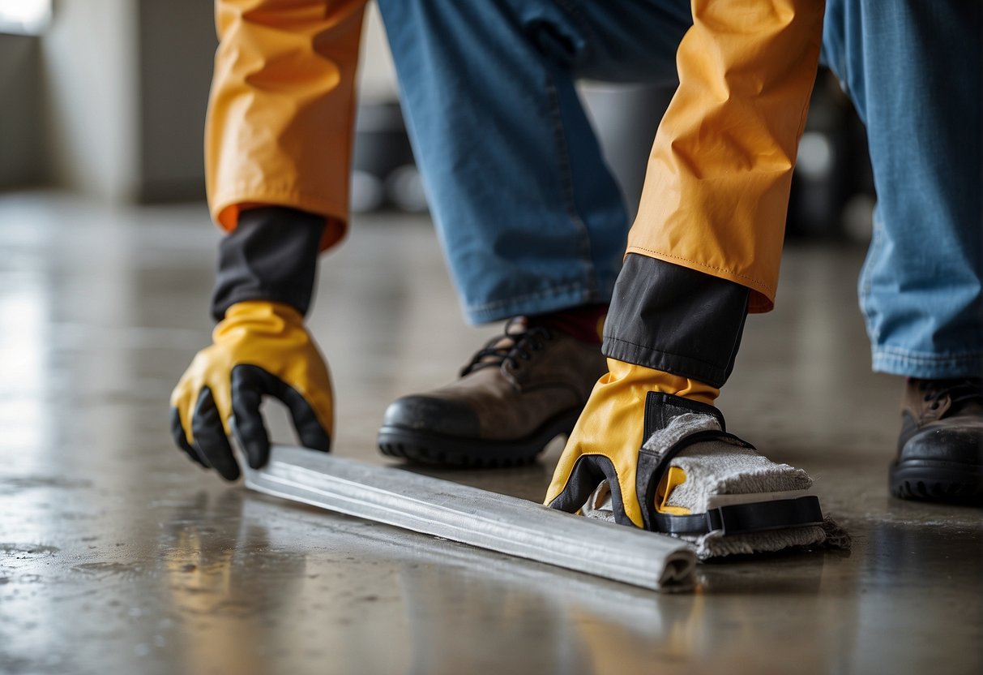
How far into the scene is the glove cuff at [268, 259], counting from the camera? Roughly is fine.

Estimated at 1.7 meters.

Which is closest to the camera between the brown leather work shoe at [498, 401] and the black fabric cuff at [675, 320]?

The black fabric cuff is closer to the camera.

The yellow rubber glove at [244, 384]: less than 3.4 meters from camera? Reply YES or NO.

YES

Guess how far the long metal scraper is from the lens. Roughly is fine.

About 1.4 meters from the camera.

Depth to the point at [963, 464], please. Roughly is fine.

The depth is 1.6 meters.

What's the distance to the point at [497, 194] from the camera position? Roughly is fine.

About 1.8 meters from the camera.

How far does the camera sit from the point at [726, 178]? Roughly is fine.

Depth: 1.4 meters.

